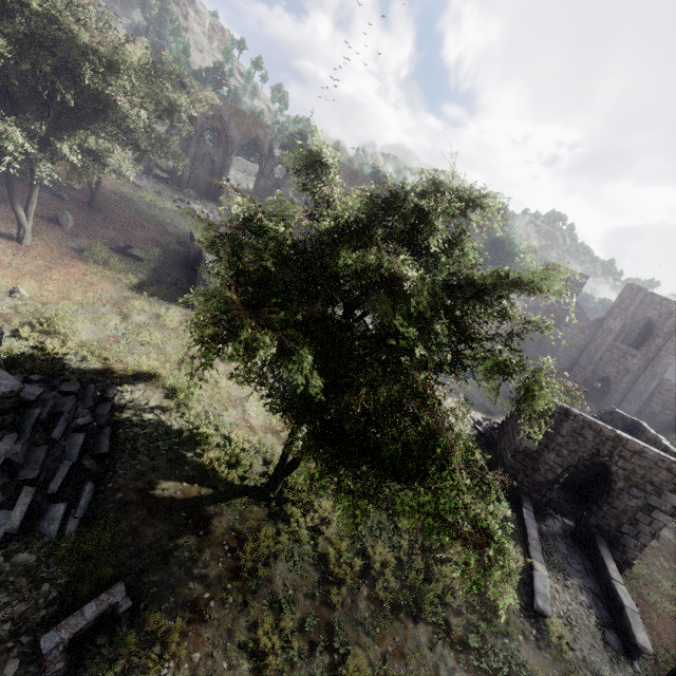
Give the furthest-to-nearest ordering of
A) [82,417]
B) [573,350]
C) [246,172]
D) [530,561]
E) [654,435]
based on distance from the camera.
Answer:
1. [246,172]
2. [573,350]
3. [654,435]
4. [530,561]
5. [82,417]

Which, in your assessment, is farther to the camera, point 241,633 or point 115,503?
point 115,503

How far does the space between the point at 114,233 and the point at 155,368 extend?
12.0 metres

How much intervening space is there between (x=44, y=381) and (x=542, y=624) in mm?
16654

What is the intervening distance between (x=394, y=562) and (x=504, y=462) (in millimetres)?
8721

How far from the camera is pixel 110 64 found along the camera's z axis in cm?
1221

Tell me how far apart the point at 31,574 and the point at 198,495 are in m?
3.45

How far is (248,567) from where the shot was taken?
8258 mm

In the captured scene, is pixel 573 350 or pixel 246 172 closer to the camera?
pixel 573 350

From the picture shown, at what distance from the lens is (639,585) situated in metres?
14.9

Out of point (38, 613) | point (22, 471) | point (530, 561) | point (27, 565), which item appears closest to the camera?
point (38, 613)

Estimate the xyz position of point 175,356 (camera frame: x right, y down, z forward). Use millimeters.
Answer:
(-6761, 771, 14094)

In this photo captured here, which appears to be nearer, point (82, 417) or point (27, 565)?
point (27, 565)

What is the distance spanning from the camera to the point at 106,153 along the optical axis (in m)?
13.5

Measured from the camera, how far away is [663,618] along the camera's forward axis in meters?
13.8

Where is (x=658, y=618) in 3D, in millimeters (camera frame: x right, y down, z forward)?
(12937, 11317, 13641)

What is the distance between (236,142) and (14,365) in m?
34.0

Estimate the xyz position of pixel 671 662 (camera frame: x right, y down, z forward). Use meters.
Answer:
(11.69, 11.40, 11.86)

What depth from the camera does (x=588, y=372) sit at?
3122 cm

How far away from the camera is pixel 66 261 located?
1572 cm

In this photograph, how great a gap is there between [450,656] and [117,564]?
27.8 ft

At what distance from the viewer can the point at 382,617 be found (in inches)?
352

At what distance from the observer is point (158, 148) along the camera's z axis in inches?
868
